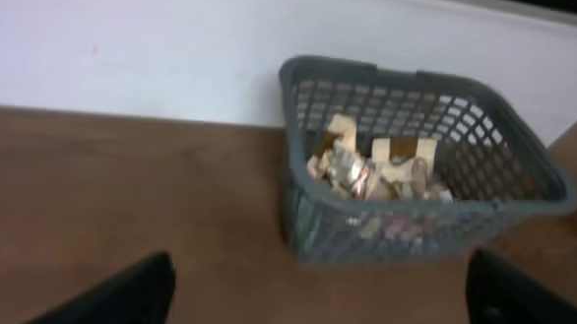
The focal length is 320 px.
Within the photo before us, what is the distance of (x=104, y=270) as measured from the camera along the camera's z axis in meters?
0.524

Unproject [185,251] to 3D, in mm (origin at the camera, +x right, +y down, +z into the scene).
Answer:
(-179, 156, 567)

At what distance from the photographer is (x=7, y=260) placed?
1.666ft

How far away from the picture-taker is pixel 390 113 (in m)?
0.630

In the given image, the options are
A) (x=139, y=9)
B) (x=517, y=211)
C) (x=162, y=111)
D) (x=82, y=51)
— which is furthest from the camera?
(x=162, y=111)

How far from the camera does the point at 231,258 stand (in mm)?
573

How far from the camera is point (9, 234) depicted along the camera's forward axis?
0.532 metres

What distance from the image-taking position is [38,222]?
0.554 metres

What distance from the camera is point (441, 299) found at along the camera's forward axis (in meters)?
0.595

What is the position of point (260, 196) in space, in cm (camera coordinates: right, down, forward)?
(-5.8, 7.1, 66.9)

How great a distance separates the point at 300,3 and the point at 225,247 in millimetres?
463

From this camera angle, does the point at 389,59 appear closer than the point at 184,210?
No

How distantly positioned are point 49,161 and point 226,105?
1.188ft

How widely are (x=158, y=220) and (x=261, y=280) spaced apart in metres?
0.219

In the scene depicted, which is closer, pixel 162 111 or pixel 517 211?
pixel 517 211

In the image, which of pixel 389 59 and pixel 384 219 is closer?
pixel 384 219

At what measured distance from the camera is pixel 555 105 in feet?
2.796

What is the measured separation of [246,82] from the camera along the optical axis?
0.694 m

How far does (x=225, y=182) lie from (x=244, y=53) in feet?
0.872

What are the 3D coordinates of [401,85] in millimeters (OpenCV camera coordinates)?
(208, -142, 581)

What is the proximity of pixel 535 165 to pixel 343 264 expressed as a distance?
1.179 feet

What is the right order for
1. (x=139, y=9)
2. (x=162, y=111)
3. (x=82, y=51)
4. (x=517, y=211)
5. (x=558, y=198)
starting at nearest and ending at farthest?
(x=517, y=211), (x=558, y=198), (x=139, y=9), (x=82, y=51), (x=162, y=111)

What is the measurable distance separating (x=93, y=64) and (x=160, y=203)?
30.5 cm
